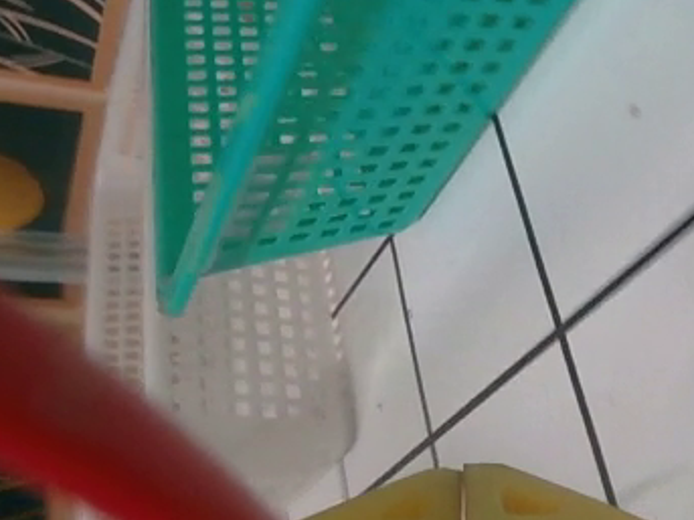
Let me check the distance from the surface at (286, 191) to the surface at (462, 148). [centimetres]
Straight line: 7.2cm.
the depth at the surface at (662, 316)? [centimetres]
Roughly 21.3cm.
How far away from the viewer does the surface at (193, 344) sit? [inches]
Around 14.6in.
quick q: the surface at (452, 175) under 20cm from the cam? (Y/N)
N
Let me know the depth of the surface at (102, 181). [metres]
Roughly 0.662m.
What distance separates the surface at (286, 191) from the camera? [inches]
Maybe 11.2in.
